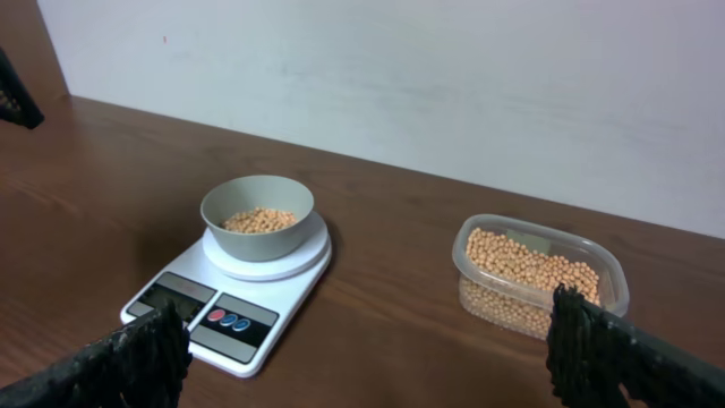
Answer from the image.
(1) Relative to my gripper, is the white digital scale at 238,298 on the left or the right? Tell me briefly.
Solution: Confirmed: left.
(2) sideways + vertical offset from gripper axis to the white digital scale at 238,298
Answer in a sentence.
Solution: You'd move 12.0 cm left and 16.4 cm down.
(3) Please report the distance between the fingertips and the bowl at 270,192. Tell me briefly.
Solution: Close to 36.8 cm.
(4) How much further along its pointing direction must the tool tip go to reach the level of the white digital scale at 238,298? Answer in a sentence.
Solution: That'd be 21.6 cm.
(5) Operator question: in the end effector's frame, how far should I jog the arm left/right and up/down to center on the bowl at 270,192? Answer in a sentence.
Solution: Go 10.9 cm left and 10.2 cm down.
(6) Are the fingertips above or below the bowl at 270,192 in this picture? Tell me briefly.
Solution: The fingertips appear below the bowl at 270,192 in the picture.
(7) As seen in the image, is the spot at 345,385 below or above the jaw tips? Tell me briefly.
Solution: The spot at 345,385 appears below the jaw tips in the image.
